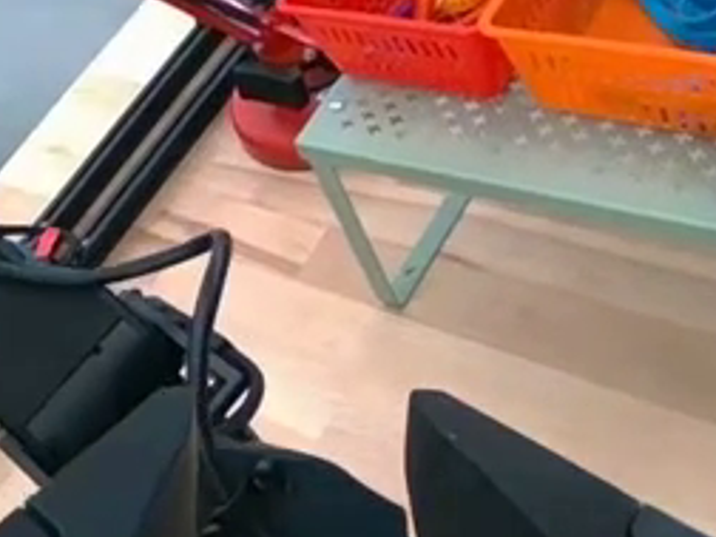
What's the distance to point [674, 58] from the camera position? About 35.1 cm
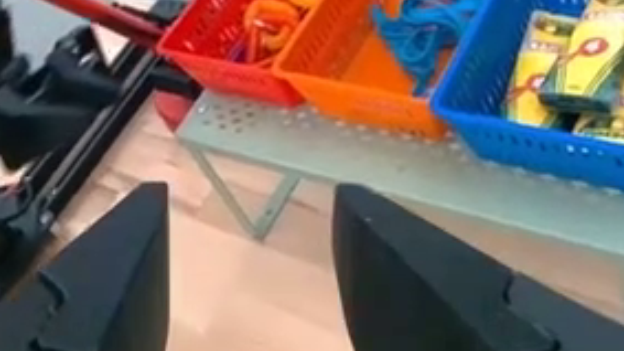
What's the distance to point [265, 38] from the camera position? About 54.6 cm
